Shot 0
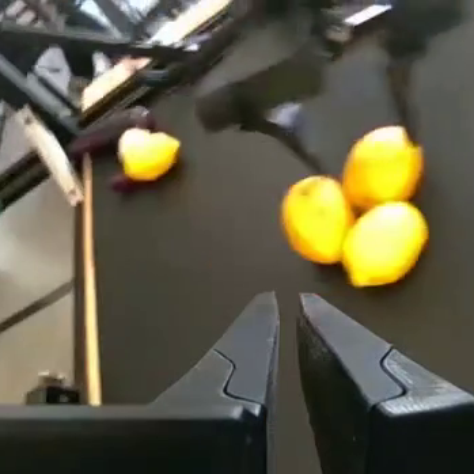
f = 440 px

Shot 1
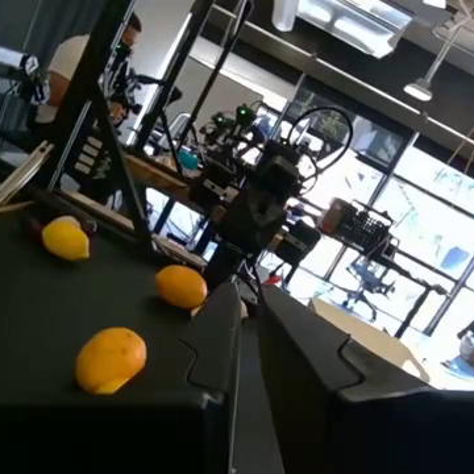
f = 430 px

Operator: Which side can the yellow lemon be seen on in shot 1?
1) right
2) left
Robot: 2)
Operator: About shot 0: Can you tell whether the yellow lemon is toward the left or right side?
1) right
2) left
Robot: 1)
